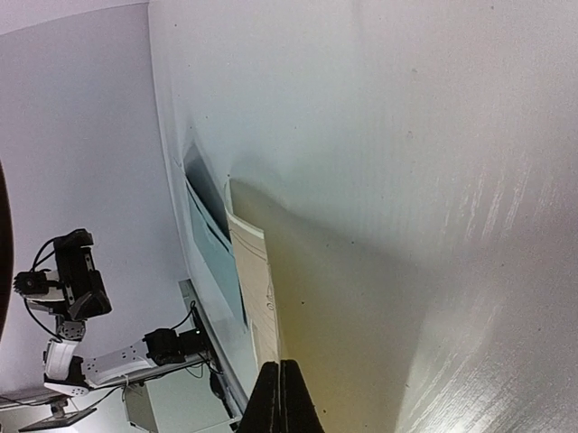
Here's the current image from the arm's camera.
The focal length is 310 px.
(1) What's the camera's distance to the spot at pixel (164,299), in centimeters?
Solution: Roughly 85.8 centimeters from the viewpoint.
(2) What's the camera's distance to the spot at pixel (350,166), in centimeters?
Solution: Roughly 9.8 centimeters from the viewpoint.
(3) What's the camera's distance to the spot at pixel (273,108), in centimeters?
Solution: Roughly 13.6 centimeters from the viewpoint.
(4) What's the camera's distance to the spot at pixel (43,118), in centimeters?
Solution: Roughly 53.5 centimeters from the viewpoint.
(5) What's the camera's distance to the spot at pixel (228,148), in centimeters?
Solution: Roughly 21.0 centimeters from the viewpoint.
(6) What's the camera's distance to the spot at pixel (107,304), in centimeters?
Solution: Roughly 40.0 centimeters from the viewpoint.
